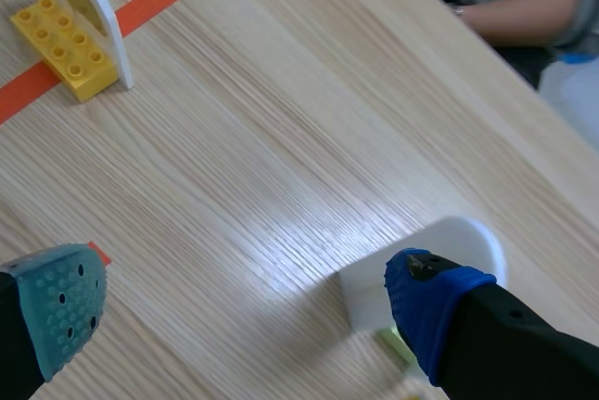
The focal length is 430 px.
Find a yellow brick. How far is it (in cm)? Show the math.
Pixel: (65, 47)
Edges: (46, 63), (83, 31)
Apparent size = sqrt((83 - 46)^2 + (63 - 31)^2) = 49 px
True size ≈ 3.2 cm
Depth = focal length * true size / apparent size = 430 * 3.2 / 49 = 28.1 cm
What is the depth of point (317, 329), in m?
0.30
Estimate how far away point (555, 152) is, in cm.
39.8
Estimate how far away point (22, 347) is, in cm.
9.0
